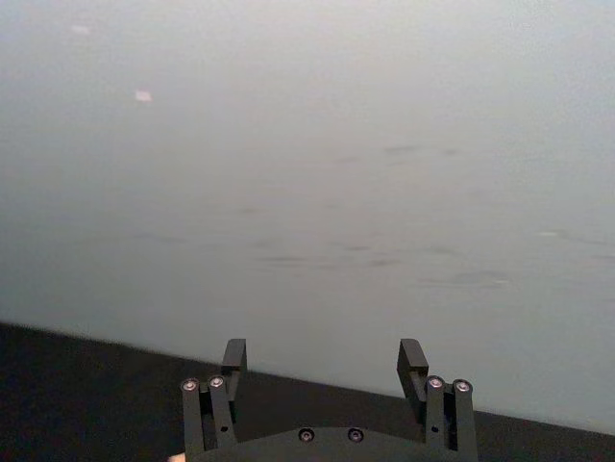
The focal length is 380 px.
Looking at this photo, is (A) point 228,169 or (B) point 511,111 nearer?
(B) point 511,111

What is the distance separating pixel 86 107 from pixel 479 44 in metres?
0.477

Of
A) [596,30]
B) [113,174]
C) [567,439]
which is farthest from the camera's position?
[113,174]

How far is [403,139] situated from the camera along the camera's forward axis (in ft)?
1.232

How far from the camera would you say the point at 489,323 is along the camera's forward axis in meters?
0.395

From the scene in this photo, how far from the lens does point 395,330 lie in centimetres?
43.5

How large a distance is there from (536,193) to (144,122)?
44.8 cm

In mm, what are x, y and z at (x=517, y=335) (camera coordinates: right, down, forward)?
(220, 108, 389)

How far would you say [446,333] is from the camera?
414 millimetres

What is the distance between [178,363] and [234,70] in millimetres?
391

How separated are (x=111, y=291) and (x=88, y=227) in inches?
4.03

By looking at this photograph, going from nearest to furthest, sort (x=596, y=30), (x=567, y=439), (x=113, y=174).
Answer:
(x=596, y=30), (x=567, y=439), (x=113, y=174)

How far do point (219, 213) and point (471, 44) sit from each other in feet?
1.061

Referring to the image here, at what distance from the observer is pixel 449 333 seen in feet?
1.356

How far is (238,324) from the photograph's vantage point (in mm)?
510

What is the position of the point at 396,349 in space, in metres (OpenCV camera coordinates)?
(0.106, 0.138, 0.441)

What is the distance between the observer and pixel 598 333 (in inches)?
14.25

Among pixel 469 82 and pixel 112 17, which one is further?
pixel 112 17

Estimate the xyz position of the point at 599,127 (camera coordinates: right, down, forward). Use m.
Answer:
(0.249, -0.088, 0.318)

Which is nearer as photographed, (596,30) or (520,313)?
(596,30)

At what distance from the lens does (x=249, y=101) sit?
0.420 metres

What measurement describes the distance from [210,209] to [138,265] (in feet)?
0.521

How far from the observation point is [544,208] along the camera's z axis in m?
0.348
